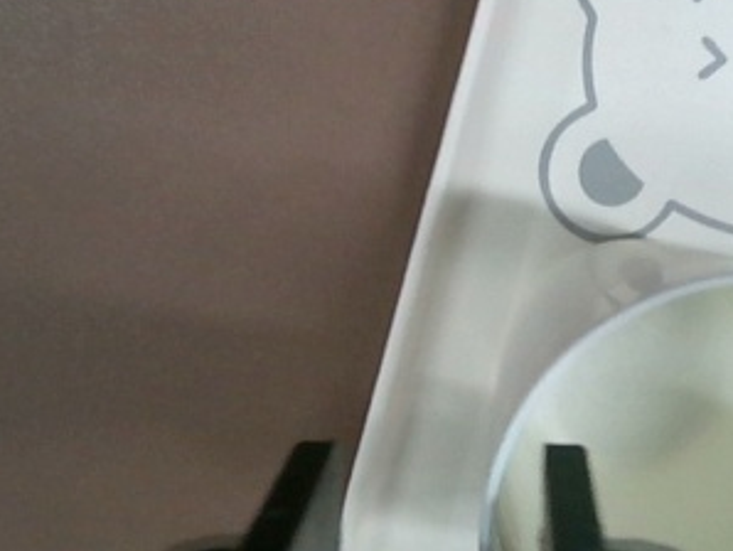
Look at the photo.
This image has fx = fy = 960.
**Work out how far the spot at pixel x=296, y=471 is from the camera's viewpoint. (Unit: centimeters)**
15.8

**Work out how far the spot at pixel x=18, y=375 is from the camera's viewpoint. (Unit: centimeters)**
22.1

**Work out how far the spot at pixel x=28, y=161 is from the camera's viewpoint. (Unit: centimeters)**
21.1

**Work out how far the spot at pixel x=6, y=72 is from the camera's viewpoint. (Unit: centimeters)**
20.7

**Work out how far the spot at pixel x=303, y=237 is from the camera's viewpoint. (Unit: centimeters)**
21.1

